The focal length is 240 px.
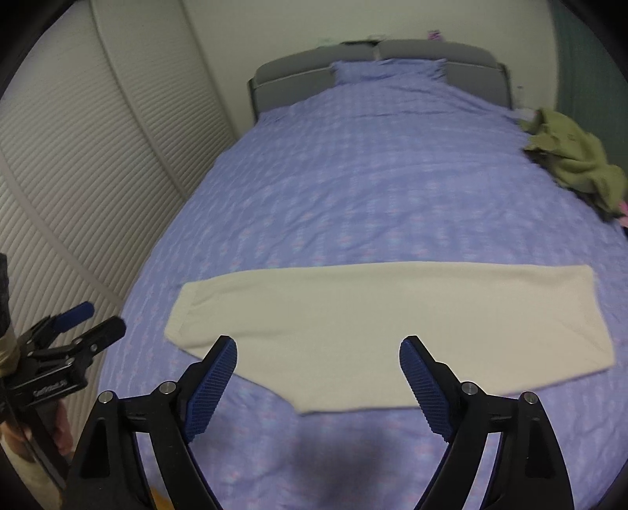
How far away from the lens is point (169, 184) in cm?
130.1

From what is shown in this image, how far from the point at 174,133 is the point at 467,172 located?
5.551 feet

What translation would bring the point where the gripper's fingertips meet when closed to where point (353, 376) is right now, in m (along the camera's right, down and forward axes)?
(0.051, 0.117, 0.192)

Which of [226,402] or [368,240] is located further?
[368,240]

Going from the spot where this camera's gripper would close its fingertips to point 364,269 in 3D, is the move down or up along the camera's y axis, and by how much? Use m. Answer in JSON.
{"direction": "up", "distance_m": 0.036}

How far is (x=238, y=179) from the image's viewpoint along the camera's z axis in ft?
2.612

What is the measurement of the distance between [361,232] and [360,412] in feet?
1.111

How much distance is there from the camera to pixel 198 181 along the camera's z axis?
1.557 metres

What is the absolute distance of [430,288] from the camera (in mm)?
371

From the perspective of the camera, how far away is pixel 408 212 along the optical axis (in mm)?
489

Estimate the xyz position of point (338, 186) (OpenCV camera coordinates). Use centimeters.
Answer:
(5.5, -21.4, 60.0)

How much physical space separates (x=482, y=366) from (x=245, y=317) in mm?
408

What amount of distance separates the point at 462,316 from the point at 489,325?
51mm

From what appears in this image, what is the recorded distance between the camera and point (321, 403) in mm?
307

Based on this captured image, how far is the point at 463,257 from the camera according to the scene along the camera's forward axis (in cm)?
39.4

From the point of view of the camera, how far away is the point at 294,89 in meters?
1.251

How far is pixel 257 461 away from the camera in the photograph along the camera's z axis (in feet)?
0.920

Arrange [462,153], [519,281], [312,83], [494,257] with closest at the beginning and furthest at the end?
[519,281], [494,257], [462,153], [312,83]

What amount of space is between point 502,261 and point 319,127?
896 mm

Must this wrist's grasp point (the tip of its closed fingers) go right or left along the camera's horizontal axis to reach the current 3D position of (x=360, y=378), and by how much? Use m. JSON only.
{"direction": "right", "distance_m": 0.062}

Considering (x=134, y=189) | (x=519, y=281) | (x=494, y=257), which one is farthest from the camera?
(x=134, y=189)

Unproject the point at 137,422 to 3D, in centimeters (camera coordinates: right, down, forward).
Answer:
(-6.2, 5.3, 5.3)

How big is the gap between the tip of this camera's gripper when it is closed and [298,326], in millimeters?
270

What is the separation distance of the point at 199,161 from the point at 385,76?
141.1cm

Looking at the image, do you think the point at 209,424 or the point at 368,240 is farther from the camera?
the point at 368,240

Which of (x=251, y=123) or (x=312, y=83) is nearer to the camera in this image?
(x=312, y=83)

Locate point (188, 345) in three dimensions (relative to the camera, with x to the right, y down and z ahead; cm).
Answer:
(-25.5, 15.1, 41.5)
